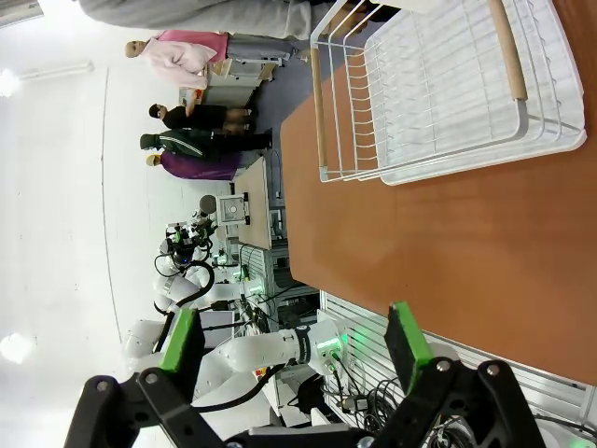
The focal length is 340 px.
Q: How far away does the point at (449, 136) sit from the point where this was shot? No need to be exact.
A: 0.5 m
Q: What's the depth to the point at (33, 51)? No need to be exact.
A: 3.6 m
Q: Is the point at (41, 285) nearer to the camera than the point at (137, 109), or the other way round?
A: the point at (41, 285)
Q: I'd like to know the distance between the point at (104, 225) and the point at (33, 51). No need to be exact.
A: 3.2 m
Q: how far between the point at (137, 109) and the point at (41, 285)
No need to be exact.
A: 3.2 m
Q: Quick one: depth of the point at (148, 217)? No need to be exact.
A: 4.9 m
